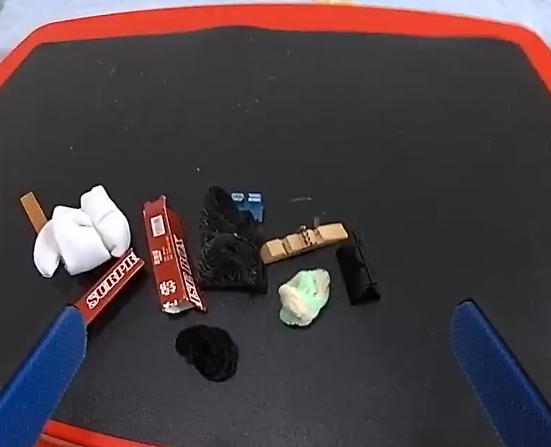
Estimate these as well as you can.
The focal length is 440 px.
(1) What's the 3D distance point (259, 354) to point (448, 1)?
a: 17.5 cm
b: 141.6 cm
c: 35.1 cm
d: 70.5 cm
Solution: d
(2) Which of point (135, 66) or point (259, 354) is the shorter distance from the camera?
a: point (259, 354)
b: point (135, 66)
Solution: a
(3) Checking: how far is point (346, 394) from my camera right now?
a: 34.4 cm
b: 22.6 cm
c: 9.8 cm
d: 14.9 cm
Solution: b
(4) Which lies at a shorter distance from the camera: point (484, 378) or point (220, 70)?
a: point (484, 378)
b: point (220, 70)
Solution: a
